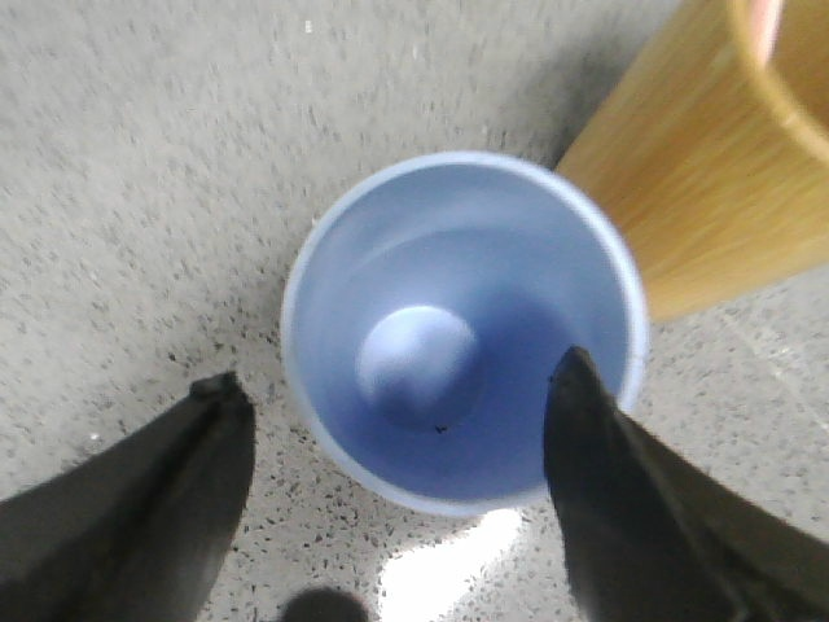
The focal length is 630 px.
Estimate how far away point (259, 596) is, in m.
0.218
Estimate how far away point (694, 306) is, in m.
0.212
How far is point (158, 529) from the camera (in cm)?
8.0
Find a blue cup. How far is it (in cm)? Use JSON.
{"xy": [447, 281], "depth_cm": 21.8}
